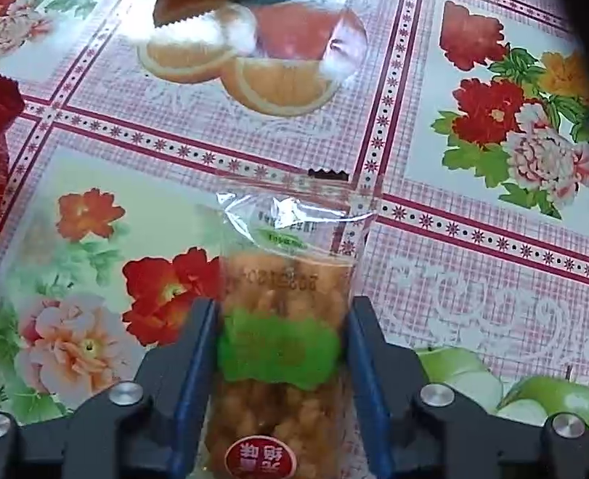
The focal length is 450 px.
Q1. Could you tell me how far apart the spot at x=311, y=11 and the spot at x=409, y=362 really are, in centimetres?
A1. Best guess: 14.1 centimetres.

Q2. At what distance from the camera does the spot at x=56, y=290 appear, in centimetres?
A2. Roughly 12.8 centimetres.

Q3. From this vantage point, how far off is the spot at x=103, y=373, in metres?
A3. Depth: 0.120 metres.

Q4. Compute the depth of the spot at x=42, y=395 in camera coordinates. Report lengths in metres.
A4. 0.116 metres.

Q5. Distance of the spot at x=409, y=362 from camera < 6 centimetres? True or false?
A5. False

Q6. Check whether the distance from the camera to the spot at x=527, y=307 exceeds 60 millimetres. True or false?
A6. True

